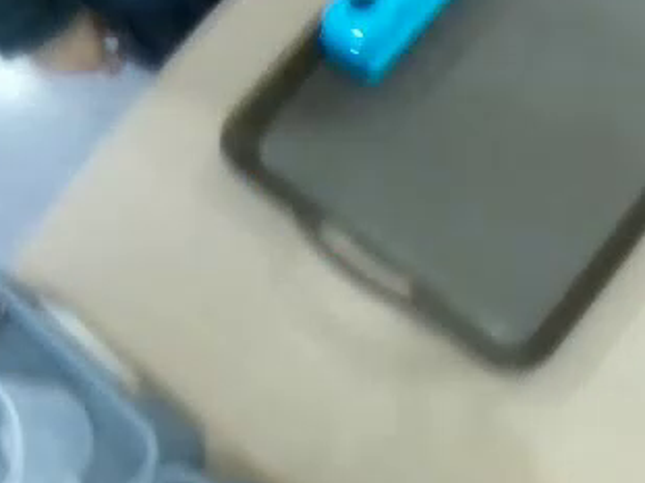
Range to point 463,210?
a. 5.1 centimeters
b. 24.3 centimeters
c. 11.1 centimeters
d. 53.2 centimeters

d

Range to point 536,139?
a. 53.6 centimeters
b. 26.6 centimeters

a

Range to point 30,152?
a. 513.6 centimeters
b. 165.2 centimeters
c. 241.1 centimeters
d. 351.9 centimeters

b

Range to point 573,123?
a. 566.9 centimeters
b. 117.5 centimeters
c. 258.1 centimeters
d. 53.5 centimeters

d

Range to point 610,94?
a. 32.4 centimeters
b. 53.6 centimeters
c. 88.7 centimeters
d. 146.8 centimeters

b

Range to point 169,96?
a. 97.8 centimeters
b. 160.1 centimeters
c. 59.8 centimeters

c

